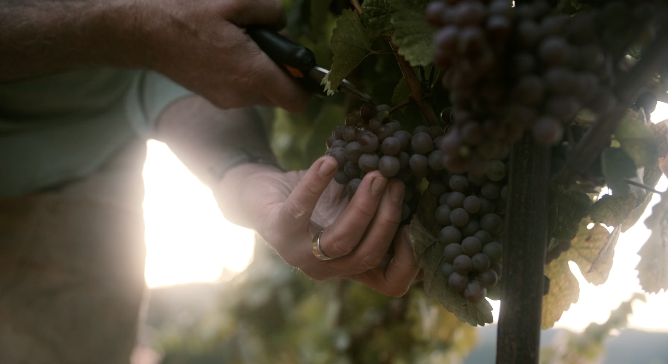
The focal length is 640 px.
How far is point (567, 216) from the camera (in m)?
0.476
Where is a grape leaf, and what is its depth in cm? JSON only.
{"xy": [435, 263], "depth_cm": 49.0}
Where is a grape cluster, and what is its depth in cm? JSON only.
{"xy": [472, 229], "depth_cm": 46.9}
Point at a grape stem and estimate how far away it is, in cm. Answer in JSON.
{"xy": [415, 87], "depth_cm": 50.0}
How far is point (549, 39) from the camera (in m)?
0.342
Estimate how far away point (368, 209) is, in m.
0.505
